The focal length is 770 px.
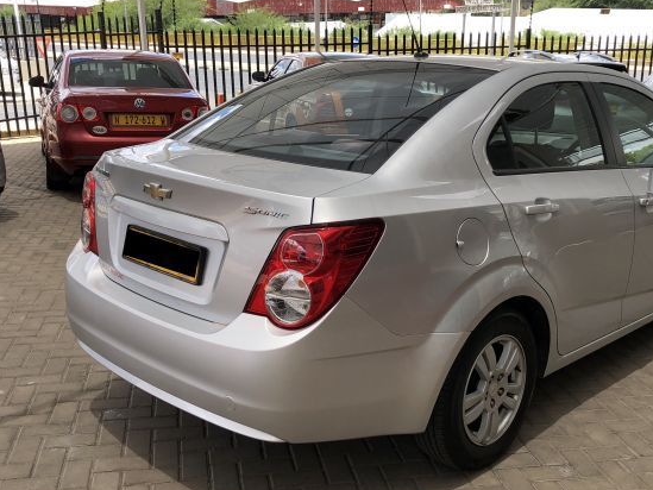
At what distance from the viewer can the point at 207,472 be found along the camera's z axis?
3.16 meters

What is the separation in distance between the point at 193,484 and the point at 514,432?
1.36m

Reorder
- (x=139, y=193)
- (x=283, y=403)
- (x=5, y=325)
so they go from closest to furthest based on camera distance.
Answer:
(x=283, y=403), (x=139, y=193), (x=5, y=325)

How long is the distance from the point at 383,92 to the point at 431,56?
53 centimetres

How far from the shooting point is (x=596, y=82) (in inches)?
149

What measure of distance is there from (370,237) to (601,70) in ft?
6.64

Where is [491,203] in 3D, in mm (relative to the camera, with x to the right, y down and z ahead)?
(638, -158, 2941)

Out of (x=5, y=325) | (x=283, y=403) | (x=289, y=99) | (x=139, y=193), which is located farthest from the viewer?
(x=5, y=325)

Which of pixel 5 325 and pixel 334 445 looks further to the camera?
pixel 5 325

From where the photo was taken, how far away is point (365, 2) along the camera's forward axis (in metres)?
41.1

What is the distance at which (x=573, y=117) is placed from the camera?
142 inches

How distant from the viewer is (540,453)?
3.32m

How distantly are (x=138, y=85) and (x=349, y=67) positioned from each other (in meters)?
5.41

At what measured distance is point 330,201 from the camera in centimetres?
253

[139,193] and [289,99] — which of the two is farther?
[289,99]

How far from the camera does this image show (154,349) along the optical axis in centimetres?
286

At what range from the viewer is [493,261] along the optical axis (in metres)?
2.91

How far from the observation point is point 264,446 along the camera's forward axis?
336cm

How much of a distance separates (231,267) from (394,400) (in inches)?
29.2

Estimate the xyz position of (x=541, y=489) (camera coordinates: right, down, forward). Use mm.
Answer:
(865, 982, 3050)

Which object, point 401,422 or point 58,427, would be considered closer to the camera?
point 401,422

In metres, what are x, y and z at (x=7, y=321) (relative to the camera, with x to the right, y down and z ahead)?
(-1.97, 0.48, 4.85)

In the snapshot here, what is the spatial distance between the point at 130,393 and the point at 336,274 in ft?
6.00
